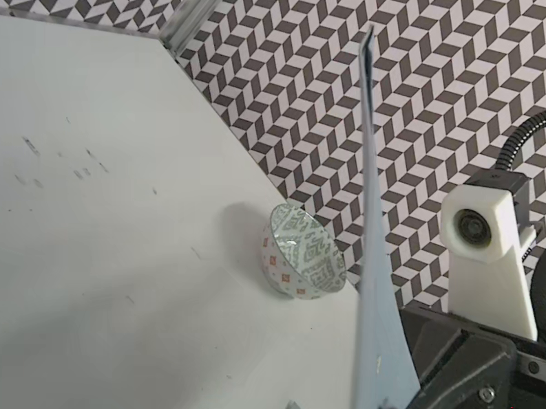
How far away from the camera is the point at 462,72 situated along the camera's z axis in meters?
0.610

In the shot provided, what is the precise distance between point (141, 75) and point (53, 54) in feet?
0.398

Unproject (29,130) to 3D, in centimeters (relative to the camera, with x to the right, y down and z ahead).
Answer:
(-21.9, -6.7, 46.7)

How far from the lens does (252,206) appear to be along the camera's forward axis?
637 millimetres

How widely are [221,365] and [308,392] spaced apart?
109mm

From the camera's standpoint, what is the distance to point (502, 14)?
0.570 meters

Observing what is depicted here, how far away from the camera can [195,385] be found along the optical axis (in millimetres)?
414

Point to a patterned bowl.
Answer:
(301,251)

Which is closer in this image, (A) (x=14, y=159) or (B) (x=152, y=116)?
(A) (x=14, y=159)

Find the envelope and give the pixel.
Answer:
(371, 260)

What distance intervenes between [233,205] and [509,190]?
0.427 metres

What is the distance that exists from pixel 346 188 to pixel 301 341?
26.5cm

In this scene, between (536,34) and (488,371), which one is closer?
(488,371)

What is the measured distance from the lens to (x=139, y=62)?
0.677 metres

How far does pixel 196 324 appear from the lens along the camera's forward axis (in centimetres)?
45.4

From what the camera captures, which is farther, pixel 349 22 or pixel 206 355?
pixel 349 22

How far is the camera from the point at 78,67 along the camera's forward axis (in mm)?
579

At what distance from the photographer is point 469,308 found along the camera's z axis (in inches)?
9.81

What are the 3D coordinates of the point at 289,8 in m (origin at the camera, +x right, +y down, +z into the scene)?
(0.031, -0.283, 0.694)
